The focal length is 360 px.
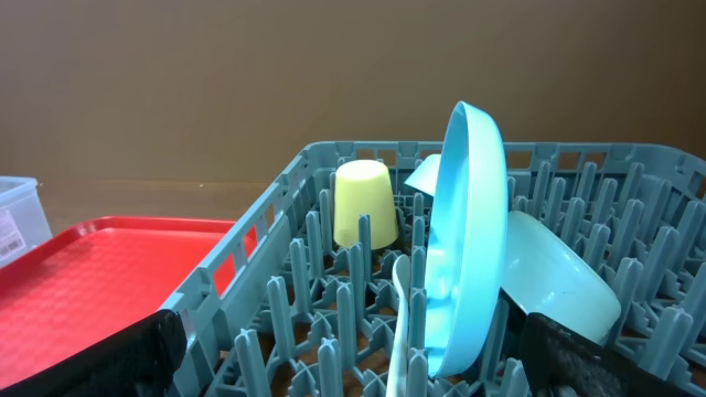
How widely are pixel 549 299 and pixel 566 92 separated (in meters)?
0.451

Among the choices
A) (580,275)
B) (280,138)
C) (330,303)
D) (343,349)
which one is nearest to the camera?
(580,275)

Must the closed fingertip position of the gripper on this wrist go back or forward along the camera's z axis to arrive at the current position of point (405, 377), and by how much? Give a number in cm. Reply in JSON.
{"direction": "forward", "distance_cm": 16.2}

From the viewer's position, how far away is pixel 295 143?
0.638 m

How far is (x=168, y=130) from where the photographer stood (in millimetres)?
660

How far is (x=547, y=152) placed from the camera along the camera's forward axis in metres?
0.483

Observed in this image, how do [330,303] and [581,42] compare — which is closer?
[330,303]

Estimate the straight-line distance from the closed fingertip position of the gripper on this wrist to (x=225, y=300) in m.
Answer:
0.221

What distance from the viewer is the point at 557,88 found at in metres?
0.545

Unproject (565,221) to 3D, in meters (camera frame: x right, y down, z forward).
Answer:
(0.258, 0.029, 0.425)

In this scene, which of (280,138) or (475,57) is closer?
(475,57)

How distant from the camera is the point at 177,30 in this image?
1.904 feet

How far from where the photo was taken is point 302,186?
0.469 metres

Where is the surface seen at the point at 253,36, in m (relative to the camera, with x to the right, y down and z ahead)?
(-0.154, -0.256, 0.569)

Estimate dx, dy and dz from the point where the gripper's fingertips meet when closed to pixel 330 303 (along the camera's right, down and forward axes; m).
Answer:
(-0.019, 0.072, 0.262)

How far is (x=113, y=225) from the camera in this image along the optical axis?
0.529 meters

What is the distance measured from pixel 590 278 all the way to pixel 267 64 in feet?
1.755

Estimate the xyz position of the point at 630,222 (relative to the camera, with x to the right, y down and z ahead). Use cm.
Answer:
(31.7, 2.8, 40.0)

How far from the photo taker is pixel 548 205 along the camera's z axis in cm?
46.0

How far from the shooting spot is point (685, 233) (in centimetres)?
39.0

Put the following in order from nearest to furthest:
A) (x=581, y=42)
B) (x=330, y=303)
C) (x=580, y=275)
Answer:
(x=580, y=275)
(x=330, y=303)
(x=581, y=42)

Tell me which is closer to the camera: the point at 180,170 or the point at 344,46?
the point at 344,46

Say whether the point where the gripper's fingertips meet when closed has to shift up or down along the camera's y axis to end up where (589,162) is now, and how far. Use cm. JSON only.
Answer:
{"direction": "up", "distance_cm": 8.0}

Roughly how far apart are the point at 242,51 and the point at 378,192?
1.221 feet

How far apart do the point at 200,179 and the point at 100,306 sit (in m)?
0.350

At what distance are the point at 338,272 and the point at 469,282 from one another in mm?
248

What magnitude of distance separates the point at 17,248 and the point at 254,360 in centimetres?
40.2
